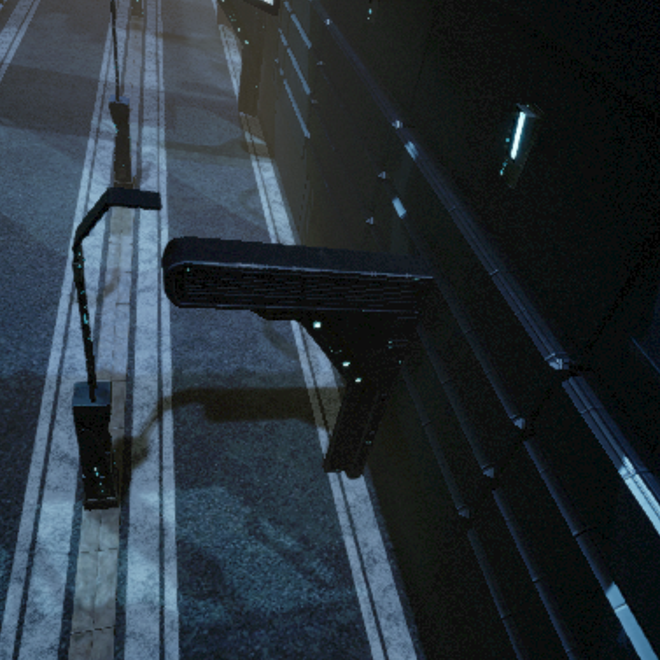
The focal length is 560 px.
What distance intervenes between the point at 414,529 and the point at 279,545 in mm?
2401

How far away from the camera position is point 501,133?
22.6 ft

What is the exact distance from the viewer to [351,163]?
39.7 ft

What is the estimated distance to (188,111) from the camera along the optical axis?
23.3 meters

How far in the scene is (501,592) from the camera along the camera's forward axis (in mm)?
6391

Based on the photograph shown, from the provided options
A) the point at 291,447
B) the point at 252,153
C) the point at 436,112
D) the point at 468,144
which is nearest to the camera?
the point at 468,144

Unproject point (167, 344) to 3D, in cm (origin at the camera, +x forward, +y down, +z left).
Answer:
(1321, 36, 350)

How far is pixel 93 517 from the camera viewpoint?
9746 millimetres

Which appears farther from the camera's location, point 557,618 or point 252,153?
point 252,153

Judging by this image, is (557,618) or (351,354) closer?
(557,618)

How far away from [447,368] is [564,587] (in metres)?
3.33

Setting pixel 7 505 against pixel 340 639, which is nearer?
pixel 340 639

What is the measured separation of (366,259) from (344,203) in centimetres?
478

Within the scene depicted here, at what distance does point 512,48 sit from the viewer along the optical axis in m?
6.73

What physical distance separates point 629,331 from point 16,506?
31.4 feet

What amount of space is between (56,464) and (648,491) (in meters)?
9.60

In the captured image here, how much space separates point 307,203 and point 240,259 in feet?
31.8

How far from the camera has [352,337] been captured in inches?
337

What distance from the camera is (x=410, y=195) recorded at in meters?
9.06

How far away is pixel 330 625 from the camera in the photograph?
8.86 meters

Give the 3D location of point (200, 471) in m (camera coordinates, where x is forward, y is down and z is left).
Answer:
(10.76, 2.66, 2.32)

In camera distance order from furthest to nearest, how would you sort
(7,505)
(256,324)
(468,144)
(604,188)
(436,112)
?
(256,324), (7,505), (436,112), (468,144), (604,188)

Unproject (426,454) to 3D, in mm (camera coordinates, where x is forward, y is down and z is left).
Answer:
(8309, 1902, -1492)
